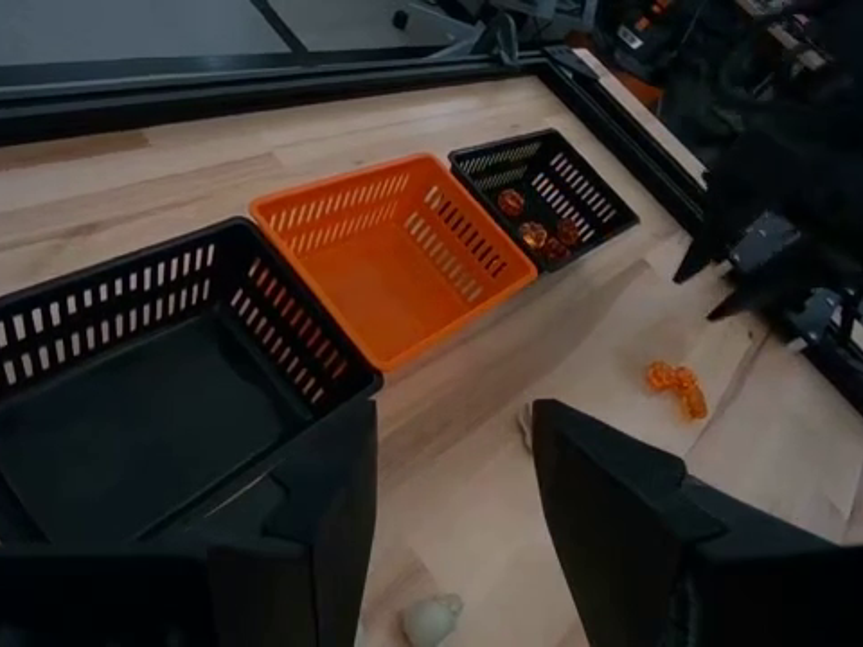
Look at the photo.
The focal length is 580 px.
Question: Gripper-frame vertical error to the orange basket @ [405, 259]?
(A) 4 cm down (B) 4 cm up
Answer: A

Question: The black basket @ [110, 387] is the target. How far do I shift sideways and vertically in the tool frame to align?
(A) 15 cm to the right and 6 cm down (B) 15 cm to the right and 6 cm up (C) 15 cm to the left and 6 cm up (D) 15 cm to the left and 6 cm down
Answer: D

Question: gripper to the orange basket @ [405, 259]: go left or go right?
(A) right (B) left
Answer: B

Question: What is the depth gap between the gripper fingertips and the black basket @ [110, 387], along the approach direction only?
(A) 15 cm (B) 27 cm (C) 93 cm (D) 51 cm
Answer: A

